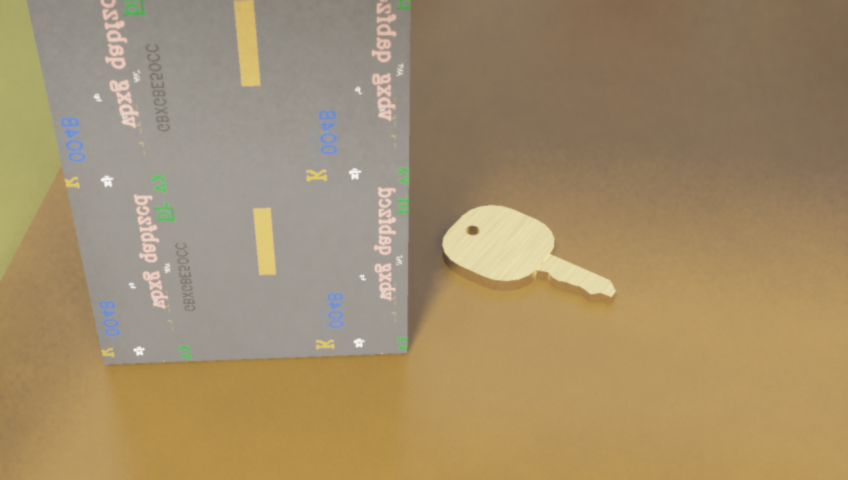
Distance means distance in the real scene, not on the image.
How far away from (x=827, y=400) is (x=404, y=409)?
0.101 metres

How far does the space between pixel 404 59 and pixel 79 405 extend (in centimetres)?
11.7

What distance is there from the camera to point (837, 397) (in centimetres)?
31.9

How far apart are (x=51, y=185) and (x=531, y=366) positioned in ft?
0.483

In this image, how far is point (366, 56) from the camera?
0.268 meters

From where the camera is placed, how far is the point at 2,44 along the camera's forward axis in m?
0.444

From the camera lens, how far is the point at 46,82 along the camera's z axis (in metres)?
0.267

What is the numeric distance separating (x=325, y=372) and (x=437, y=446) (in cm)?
3.5

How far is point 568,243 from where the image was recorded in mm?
359

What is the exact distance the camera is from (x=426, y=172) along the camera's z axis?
38.1cm

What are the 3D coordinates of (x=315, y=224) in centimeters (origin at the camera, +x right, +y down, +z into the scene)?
(-2.4, -0.3, 29.7)

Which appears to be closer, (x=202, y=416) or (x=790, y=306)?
(x=202, y=416)

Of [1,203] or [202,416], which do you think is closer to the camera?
[202,416]

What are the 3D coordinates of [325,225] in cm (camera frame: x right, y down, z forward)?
(-2.2, -0.3, 29.7)

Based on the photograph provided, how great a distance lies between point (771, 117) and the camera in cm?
40.3

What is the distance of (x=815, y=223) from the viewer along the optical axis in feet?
1.203

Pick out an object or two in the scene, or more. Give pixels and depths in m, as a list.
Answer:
- key [514, 254]: 0.350 m
